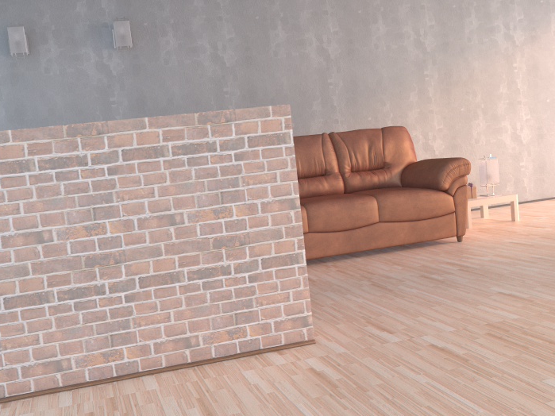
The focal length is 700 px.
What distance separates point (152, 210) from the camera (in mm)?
2882

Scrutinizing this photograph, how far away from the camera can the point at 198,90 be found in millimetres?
6580

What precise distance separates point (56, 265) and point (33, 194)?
30 centimetres

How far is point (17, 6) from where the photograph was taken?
20.0 ft

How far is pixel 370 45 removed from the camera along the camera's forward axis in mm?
7049

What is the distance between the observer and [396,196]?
17.4 feet

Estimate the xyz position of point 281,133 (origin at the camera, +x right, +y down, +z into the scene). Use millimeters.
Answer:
(17, -317, 3024)

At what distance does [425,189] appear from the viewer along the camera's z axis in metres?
5.44

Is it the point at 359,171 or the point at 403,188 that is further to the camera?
the point at 359,171

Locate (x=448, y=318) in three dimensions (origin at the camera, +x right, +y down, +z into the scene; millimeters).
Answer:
(800, 519, 3293)

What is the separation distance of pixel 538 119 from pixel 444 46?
4.47 feet

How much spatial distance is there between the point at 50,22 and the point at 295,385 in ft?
15.5

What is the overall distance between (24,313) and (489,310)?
2.10 metres

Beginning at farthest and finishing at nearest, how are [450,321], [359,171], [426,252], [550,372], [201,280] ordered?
[359,171]
[426,252]
[450,321]
[201,280]
[550,372]

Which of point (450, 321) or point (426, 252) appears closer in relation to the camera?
point (450, 321)

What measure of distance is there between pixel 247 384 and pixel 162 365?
455mm

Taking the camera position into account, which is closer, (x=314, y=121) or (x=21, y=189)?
(x=21, y=189)

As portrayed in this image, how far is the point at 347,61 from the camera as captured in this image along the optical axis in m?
6.99

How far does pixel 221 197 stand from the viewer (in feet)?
9.72

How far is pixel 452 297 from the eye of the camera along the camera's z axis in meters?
3.71

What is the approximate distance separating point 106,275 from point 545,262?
110 inches

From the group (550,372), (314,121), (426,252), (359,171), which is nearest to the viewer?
(550,372)

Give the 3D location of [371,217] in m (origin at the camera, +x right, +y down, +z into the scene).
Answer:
(0.70, 0.07, 5.23)
